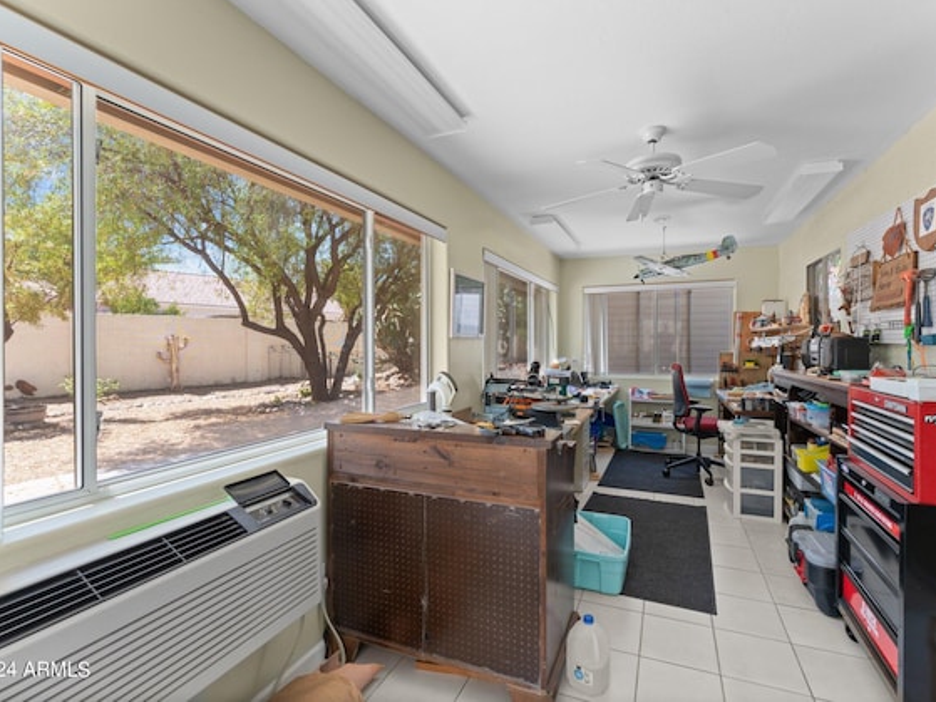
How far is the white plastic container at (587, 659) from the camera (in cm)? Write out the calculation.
Opposite edges: (587, 613), (587, 695)
Physical size ≈ 33.9 cm
Apparent size = 695 − 613 = 82 px
Focal length ≈ 400 px
Depth = focal length × physical size / apparent size = 400 × 33.9 / 82 = 165.4 cm
